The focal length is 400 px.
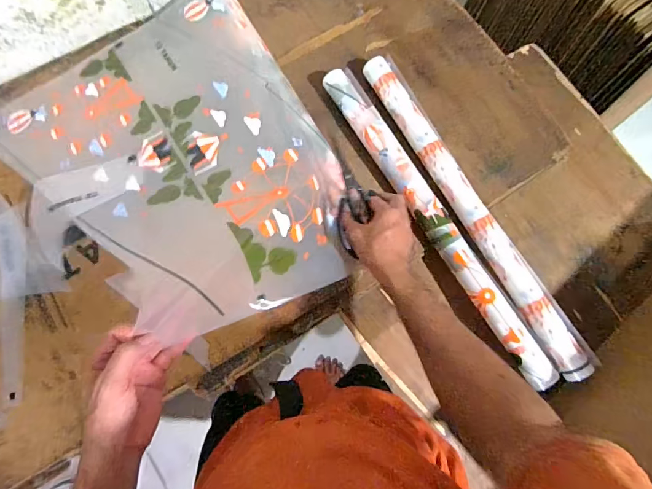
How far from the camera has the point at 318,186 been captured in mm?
582

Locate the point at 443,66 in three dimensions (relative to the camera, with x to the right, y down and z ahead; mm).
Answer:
(215, -325, 722)

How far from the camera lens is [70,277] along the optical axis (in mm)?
631

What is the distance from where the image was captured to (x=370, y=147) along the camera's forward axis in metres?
0.659

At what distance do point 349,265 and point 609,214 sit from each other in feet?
1.551

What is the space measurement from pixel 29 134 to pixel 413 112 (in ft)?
2.124

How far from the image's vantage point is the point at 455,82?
713 millimetres

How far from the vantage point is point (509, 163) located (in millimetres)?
680

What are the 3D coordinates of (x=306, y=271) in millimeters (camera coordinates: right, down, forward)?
(-25, 36, 529)

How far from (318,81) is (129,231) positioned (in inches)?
16.83

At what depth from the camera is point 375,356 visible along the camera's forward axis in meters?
0.634

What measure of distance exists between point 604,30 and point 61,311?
1.129m

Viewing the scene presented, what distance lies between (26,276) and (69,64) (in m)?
0.390

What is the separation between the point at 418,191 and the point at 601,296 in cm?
37.2

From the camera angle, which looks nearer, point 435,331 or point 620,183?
point 435,331

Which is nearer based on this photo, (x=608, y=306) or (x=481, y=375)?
(x=481, y=375)

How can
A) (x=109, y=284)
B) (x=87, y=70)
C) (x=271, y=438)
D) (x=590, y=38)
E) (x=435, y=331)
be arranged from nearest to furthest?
(x=271, y=438) < (x=435, y=331) < (x=109, y=284) < (x=87, y=70) < (x=590, y=38)

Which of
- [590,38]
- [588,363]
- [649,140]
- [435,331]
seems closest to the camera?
[435,331]

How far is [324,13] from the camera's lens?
0.757 metres

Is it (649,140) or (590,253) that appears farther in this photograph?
(649,140)

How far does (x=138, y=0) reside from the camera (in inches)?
28.37

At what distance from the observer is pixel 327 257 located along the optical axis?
0.557 metres

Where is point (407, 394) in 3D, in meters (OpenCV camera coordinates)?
(0.130, 0.240, 0.633)
